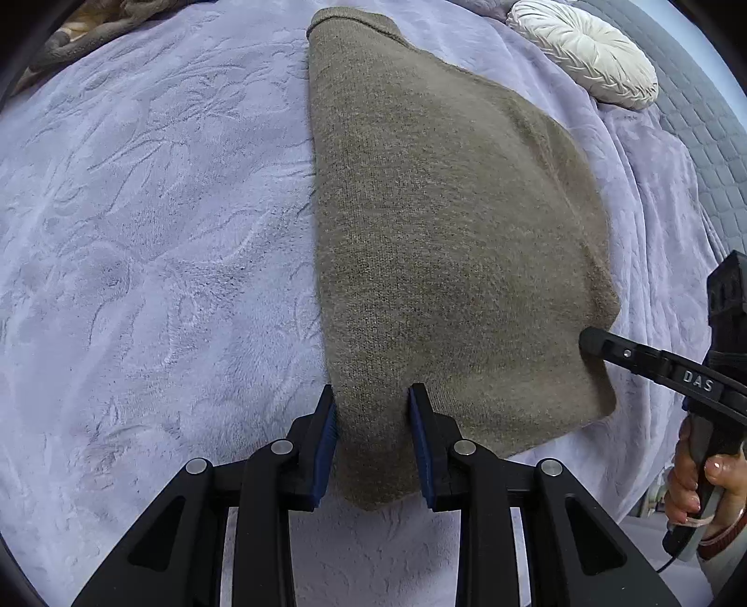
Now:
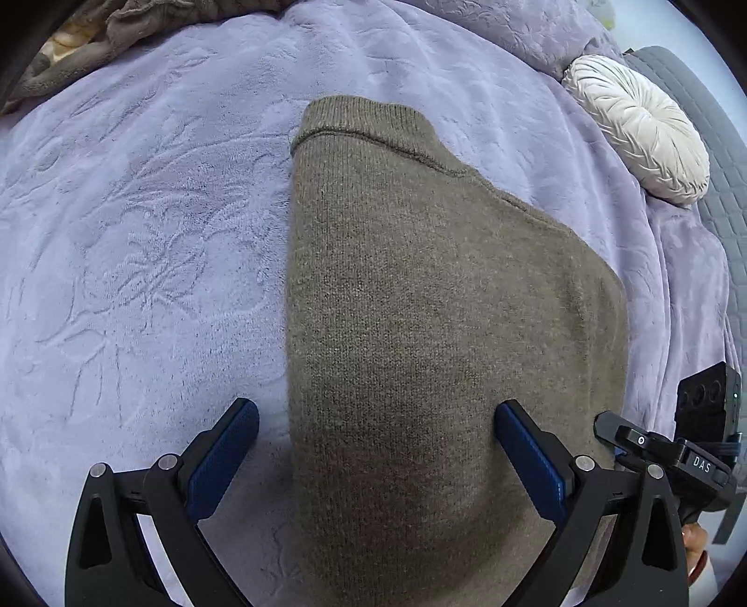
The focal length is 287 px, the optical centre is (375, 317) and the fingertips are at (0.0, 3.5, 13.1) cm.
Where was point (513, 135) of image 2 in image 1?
[456, 49]
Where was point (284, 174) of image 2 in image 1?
[293, 60]
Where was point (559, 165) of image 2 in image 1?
[498, 65]
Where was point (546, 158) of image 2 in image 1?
[486, 61]
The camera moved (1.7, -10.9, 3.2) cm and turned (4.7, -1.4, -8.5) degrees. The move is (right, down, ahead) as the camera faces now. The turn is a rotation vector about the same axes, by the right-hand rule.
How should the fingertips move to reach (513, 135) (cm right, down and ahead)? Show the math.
Match in image 1: (456, 49)
Lens distortion: too large to triangulate
Depth by eye ≈ 19.3 cm
Right of the camera ≈ 12.0 cm
Down from the camera ≈ -15.9 cm
Offset = (right, down, depth) - fingertips = (12.0, -15.9, 19.3) - (0.0, 3.5, 13.1) = (12.0, -19.4, 6.2) cm
If I closed now, would that point be between the fingertips? no
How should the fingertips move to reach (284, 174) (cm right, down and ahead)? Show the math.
Match in image 1: (293, 60)
Lens distortion: too large to triangulate
Depth by eye ≈ 11.9 cm
Right of the camera ≈ -4.3 cm
Down from the camera ≈ -6.7 cm
Offset = (right, down, depth) - fingertips = (-4.3, -6.7, 11.9) - (0.0, 3.5, 13.1) = (-4.3, -10.2, -1.2) cm
If I closed now, would that point be between the fingertips? no
